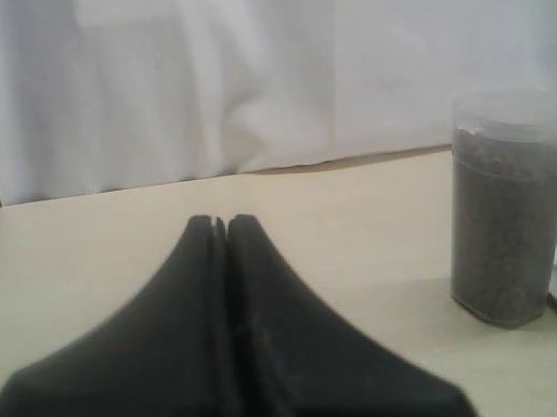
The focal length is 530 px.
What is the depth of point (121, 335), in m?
0.07
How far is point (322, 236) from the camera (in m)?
0.58
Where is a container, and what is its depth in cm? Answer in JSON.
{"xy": [515, 135], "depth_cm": 37.7}
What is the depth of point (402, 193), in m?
0.65
